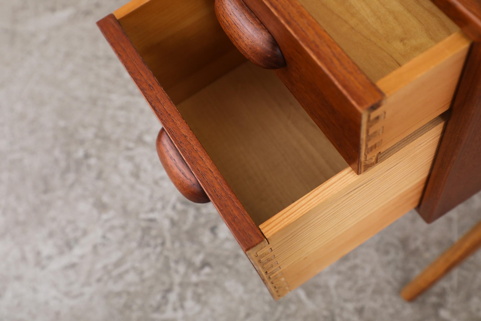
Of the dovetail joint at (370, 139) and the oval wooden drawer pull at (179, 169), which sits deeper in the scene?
The oval wooden drawer pull
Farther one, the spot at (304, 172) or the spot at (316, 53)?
The spot at (304, 172)
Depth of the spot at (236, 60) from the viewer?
113.7 centimeters
